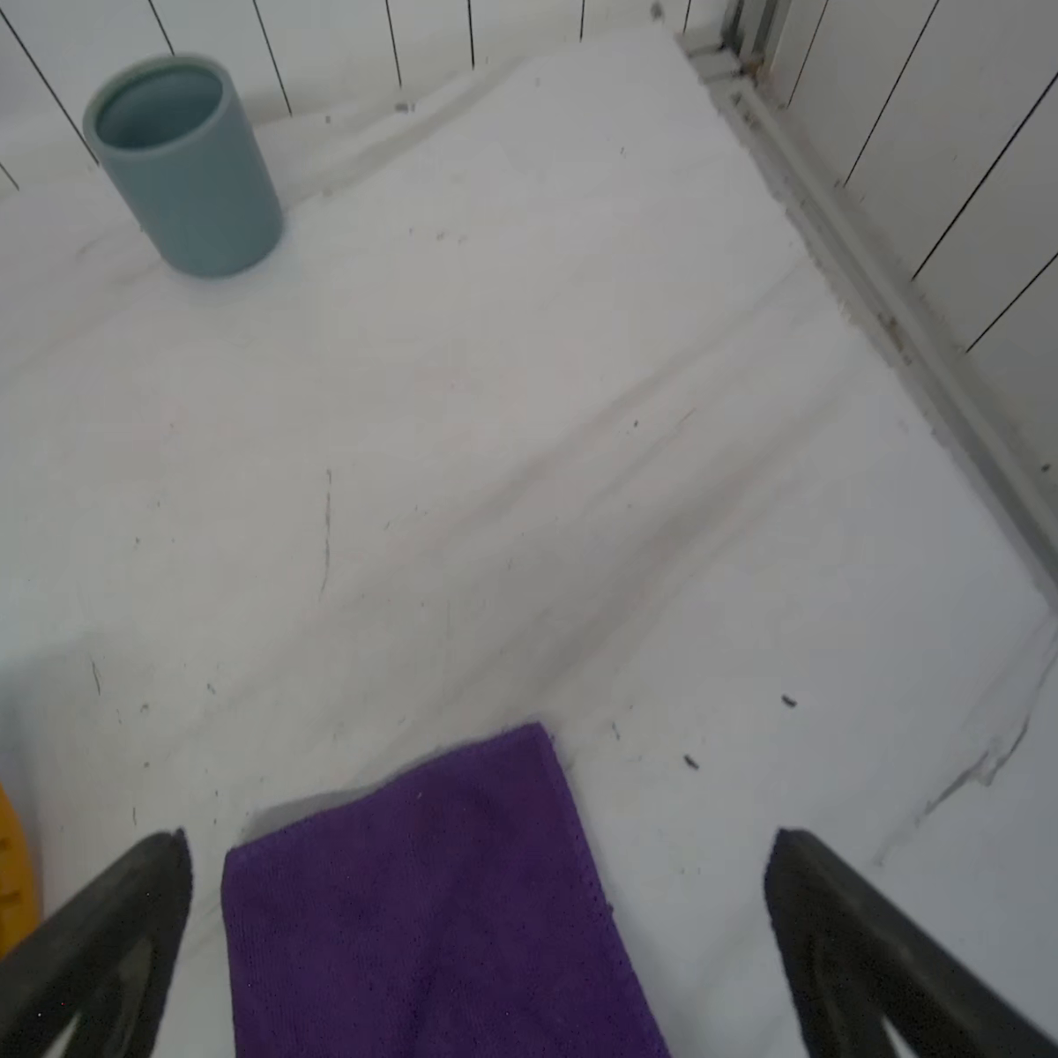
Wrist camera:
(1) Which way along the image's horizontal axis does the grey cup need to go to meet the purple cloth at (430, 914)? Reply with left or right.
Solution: right
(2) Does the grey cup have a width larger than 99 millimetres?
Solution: nope
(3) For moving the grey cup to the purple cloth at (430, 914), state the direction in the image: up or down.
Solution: down
